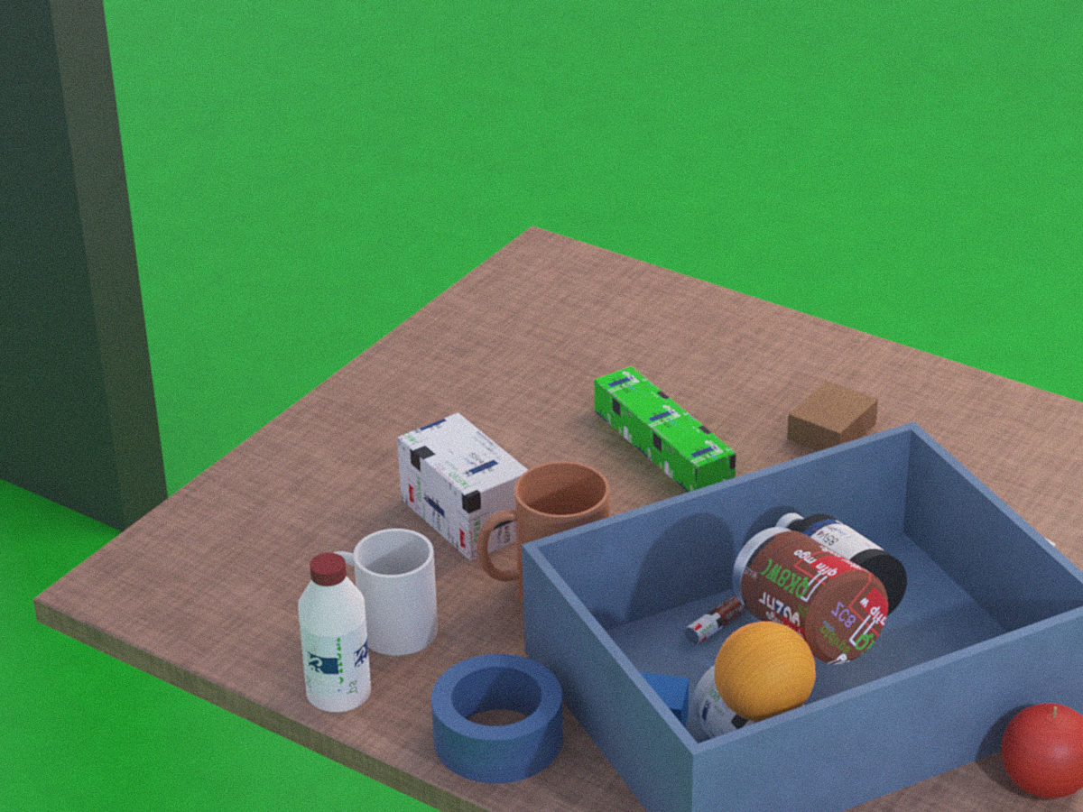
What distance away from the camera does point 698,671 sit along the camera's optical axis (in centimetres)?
211.7

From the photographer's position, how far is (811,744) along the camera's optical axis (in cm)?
191.4

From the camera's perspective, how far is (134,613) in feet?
7.23

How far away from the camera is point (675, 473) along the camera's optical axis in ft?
7.71

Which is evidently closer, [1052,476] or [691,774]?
[691,774]

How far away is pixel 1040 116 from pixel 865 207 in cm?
50.8

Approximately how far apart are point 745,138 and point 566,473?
2.55 m

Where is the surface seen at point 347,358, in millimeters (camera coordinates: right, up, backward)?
(-322, 79, -4034)

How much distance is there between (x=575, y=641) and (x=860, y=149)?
8.967ft

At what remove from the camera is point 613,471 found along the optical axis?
2.37 m

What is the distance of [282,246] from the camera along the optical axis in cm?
434.5

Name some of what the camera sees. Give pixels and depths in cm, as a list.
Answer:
- battery (715, 620): 215.0 cm
- bottle (334, 637): 204.1 cm

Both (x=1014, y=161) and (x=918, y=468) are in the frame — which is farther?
(x=1014, y=161)

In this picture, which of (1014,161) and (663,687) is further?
(1014,161)

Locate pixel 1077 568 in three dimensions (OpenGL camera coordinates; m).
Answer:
(0.450, -0.137, -2.038)

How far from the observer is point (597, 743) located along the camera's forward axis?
6.703ft

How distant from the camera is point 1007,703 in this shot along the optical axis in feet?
6.57

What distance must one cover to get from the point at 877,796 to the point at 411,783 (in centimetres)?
38.7
